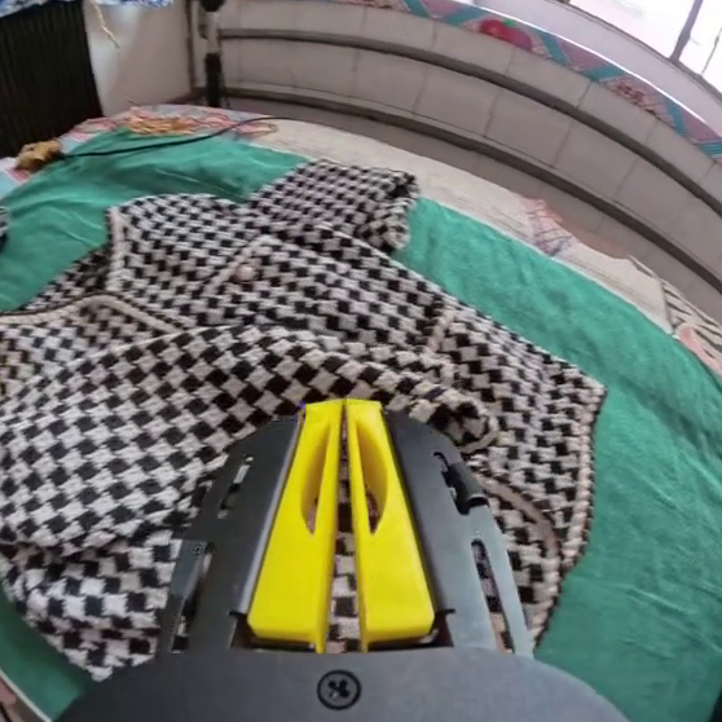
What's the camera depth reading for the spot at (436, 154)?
Roughly 139 cm from the viewpoint.
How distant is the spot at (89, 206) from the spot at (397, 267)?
~66 cm
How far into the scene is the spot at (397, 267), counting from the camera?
The depth is 48 cm.
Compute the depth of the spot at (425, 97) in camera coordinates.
I'd say 125 cm.
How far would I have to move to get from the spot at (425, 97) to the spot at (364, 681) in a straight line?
166 cm
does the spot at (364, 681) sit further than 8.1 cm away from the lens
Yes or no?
No
